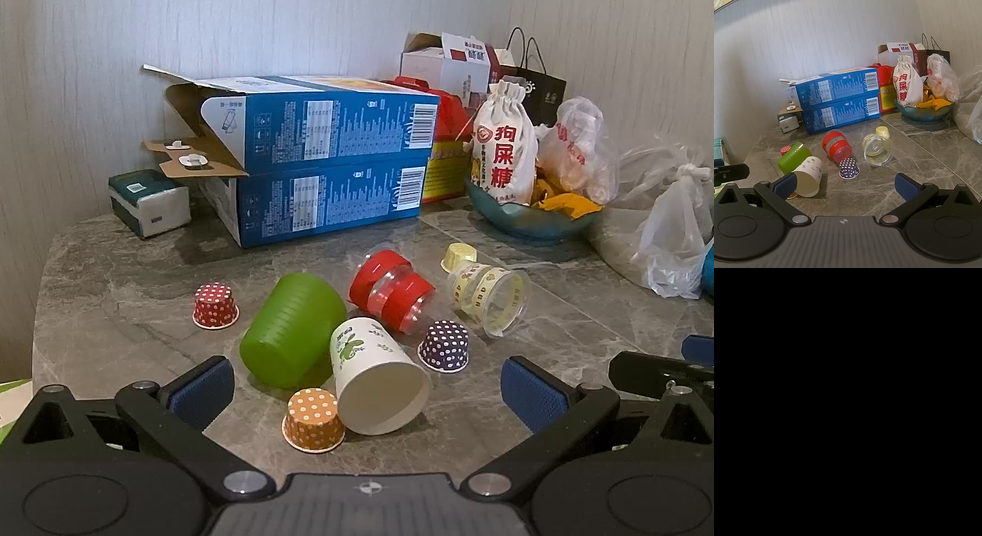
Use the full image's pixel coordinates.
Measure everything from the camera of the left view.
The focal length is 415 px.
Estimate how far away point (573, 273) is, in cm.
56.6
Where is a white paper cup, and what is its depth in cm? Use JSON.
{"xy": [375, 373], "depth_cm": 28.2}
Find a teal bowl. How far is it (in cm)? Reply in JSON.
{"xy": [528, 221], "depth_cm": 58.9}
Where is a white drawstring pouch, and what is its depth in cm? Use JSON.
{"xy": [505, 148], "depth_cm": 58.5}
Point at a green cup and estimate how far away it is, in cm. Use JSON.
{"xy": [292, 329], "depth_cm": 32.6}
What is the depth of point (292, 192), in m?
0.540
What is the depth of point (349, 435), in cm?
30.4
